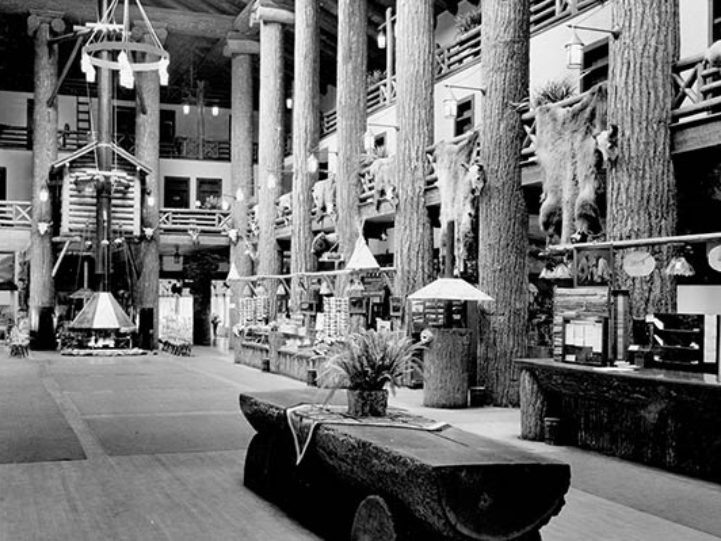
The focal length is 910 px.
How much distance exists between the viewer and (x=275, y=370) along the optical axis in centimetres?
1912

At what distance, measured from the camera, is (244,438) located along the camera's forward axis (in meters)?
10.4

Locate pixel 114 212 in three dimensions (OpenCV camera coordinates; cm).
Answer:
(-750, -178, 2788)

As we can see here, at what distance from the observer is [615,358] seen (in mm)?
9586

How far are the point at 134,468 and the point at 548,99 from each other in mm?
8414

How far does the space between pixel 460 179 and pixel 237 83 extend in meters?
16.6

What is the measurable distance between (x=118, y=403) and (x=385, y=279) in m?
5.67

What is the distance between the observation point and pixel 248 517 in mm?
6697

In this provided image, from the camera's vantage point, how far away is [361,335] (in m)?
6.58

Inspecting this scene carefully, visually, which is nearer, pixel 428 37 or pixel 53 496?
pixel 53 496

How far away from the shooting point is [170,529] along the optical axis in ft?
20.6

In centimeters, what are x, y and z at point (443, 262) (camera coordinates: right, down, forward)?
(153, -15, 1665)

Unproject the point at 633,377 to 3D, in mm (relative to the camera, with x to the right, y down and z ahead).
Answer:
(2585, 1013, 8579)

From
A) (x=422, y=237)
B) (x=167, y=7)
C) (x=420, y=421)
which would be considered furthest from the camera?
(x=167, y=7)

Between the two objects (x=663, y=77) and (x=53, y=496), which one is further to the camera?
(x=663, y=77)

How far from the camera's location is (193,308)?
107 ft

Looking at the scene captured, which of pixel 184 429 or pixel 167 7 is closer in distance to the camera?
pixel 184 429

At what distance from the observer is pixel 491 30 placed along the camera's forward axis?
14143 millimetres

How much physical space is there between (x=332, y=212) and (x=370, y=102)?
5.66 meters

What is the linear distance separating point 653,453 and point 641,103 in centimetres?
414

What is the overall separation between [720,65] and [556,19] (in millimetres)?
7414

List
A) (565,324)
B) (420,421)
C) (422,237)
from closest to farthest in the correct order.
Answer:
1. (420,421)
2. (565,324)
3. (422,237)

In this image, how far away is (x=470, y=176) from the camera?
46.7ft
